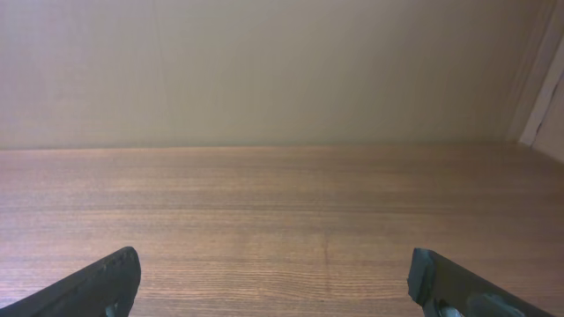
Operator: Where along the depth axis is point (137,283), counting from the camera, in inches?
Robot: Roughly 4 in.
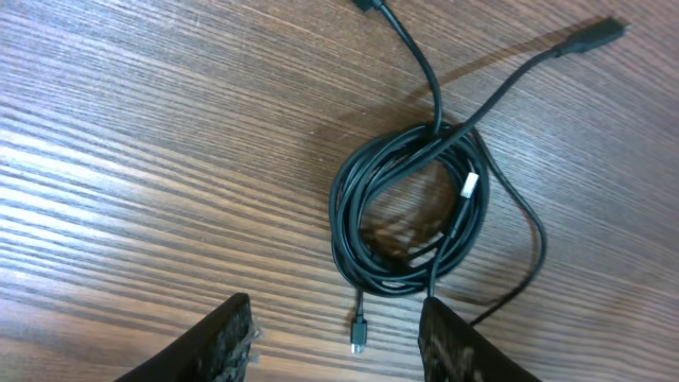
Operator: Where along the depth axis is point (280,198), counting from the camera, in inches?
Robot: Roughly 7 in.
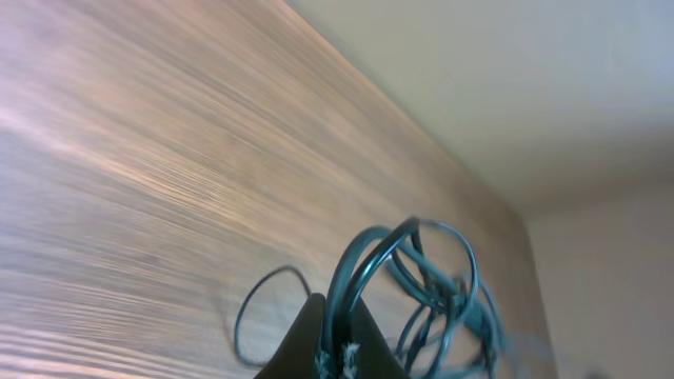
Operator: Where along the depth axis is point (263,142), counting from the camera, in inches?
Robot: Roughly 16 in.
